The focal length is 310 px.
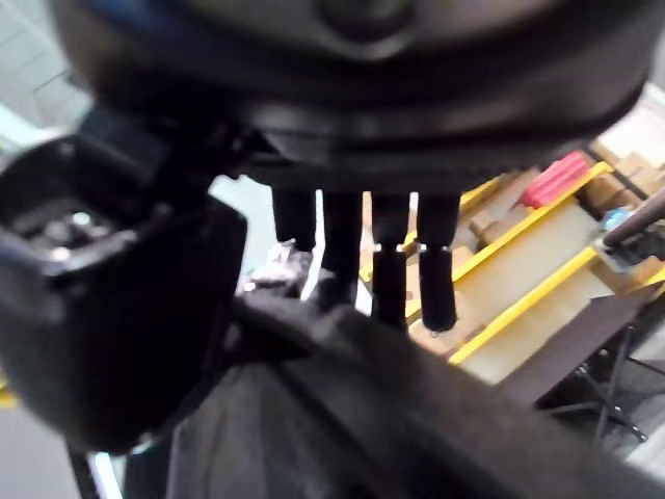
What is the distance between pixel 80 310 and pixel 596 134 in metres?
0.091

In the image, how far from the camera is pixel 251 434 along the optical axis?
0.217 feet

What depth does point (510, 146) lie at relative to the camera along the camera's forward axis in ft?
0.186

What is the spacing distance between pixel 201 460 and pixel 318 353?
0.123ft

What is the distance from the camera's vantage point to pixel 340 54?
0.045 metres

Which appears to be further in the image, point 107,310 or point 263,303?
point 263,303

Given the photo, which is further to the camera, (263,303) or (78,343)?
(263,303)

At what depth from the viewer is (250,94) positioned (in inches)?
1.91

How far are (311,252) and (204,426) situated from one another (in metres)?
0.060

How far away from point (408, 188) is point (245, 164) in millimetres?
38

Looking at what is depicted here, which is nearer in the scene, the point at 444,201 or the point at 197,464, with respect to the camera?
the point at 197,464

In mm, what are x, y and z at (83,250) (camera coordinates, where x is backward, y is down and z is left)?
(-47, -1, 38)

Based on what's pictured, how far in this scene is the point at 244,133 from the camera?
5.6 cm

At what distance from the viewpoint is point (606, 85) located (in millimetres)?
49

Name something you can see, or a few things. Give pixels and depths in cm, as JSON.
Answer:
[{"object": "housing", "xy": [343, 417], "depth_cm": 5.8}]

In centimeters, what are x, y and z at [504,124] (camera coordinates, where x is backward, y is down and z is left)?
(-5.2, -2.2, -2.7)

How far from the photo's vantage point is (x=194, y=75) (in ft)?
0.154

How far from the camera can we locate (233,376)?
0.071 m
